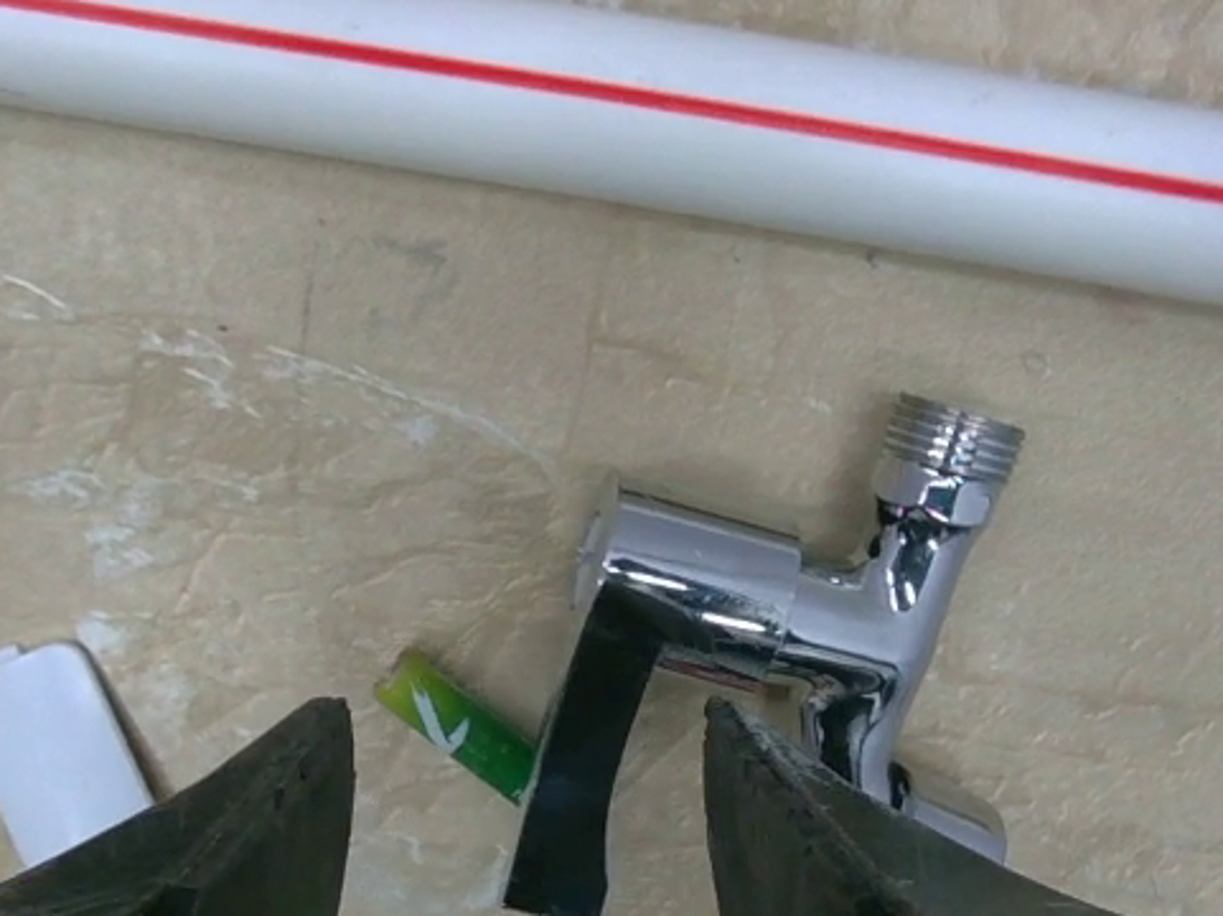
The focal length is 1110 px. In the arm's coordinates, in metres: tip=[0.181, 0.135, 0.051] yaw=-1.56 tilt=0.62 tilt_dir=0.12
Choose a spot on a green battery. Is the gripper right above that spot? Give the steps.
Green battery: pixel (420, 695)
Spot straight below the gripper: (546, 641)
Error right in the image ≈ -0.020 m
Error up in the image ≈ -0.008 m
Image right, in the arm's axes = (cos(yaw), sin(yaw)) = (cos(-1.56), sin(-1.56)) = (0.011, -1.000)
Image up, in the arm's axes = (-sin(yaw), cos(yaw)) = (1.000, 0.011)
Move = error right × image right + error up × image up = -0.020 × (0.011, -1.000) + (-0.008) × (1.000, 0.011) = (-0.008, 0.020) m
Target = tip + move = (0.181, 0.135) + (-0.008, 0.020) = (0.173, 0.155) m
Length of the move = √((-0.008)² + 0.020²) = 0.022 m
Lined up (within 0.02 m)? 0.022 ≥ 0.02, so no
